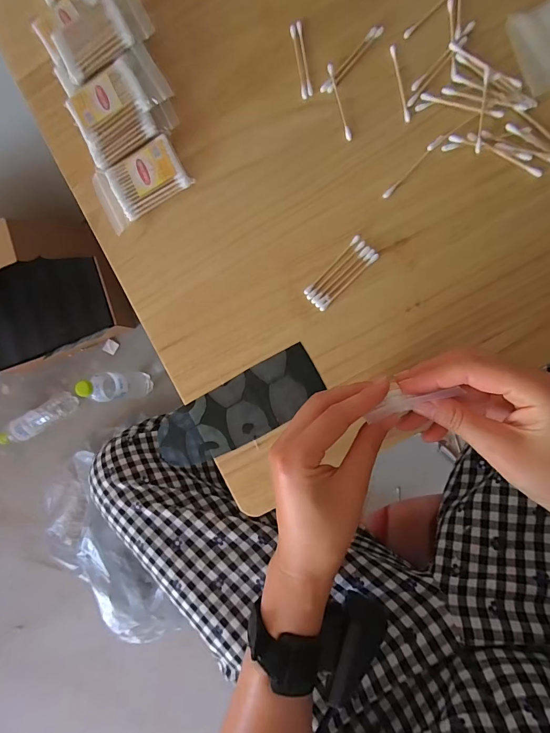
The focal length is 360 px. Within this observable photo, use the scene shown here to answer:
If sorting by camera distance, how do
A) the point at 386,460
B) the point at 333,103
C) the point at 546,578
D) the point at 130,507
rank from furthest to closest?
1. the point at 386,460
2. the point at 130,507
3. the point at 333,103
4. the point at 546,578

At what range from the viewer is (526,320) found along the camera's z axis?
0.314 metres

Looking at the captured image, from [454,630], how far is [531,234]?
341mm

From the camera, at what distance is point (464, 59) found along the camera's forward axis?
318 mm

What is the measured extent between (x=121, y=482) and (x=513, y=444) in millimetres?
365

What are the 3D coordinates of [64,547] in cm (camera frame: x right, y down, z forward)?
(-51.9, 44.7, 88.7)

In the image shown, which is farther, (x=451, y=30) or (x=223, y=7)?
(x=223, y=7)

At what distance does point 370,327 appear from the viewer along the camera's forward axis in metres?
0.330

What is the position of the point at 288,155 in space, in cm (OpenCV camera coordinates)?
(1.3, -20.4, 34.7)

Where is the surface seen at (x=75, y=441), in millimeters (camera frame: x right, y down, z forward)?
(-534, 201, 964)

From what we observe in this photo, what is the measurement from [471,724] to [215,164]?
0.496 metres

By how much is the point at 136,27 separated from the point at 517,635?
621 mm

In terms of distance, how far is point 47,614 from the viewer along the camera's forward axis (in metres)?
1.038

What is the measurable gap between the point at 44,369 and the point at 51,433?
0.170m

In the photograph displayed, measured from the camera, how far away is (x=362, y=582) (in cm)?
32.0

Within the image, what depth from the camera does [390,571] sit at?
0.323 metres

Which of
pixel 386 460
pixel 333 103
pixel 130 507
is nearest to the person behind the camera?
pixel 333 103

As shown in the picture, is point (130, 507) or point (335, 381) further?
point (130, 507)

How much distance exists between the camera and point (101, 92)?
0.336m

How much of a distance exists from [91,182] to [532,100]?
1.363ft

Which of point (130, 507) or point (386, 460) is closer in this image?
point (130, 507)

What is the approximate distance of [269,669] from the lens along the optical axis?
0.230m

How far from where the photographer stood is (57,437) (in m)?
0.957
